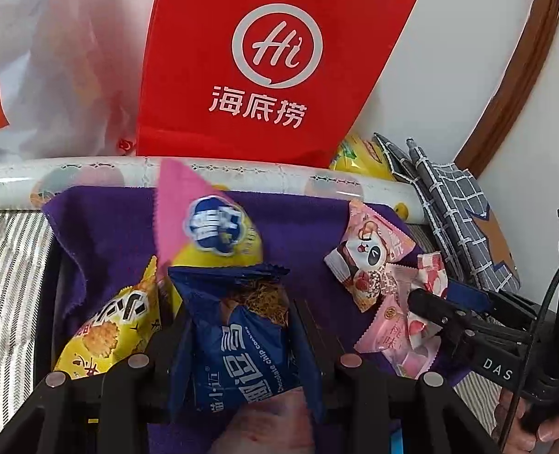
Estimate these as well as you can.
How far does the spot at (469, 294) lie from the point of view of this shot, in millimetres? Roughly 204 millimetres.
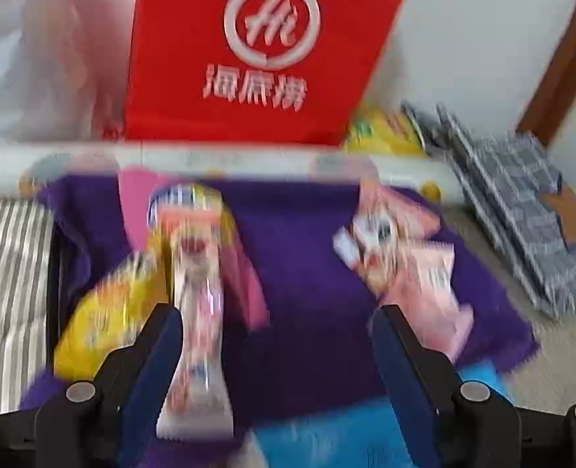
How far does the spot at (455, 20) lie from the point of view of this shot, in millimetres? Roughly 479 millimetres.
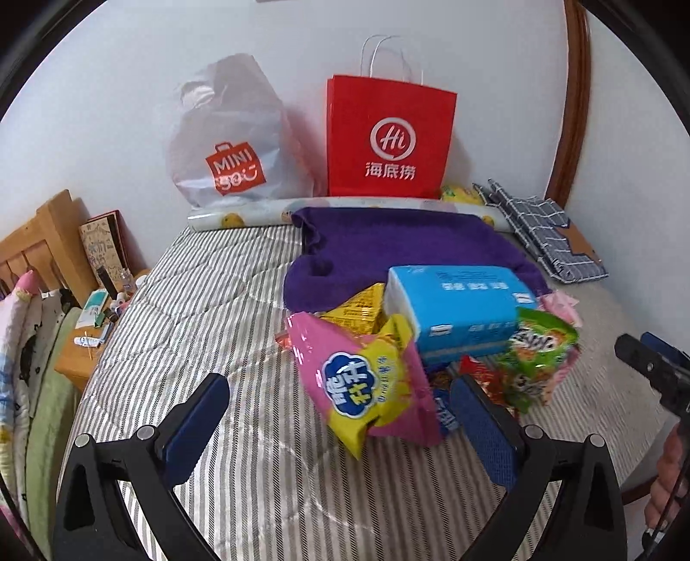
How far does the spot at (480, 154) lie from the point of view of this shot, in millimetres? Roughly 531 millimetres.
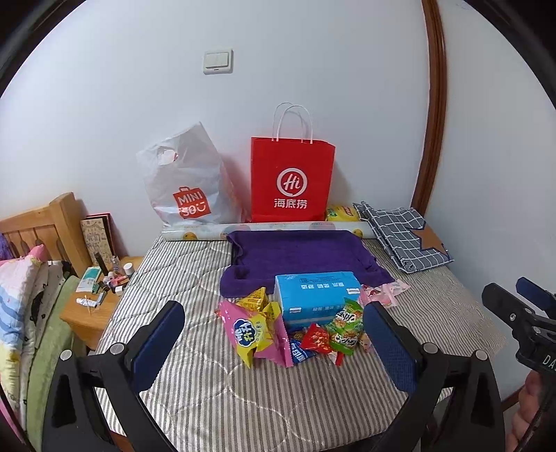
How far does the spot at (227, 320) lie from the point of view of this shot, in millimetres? Roughly 284 millimetres.
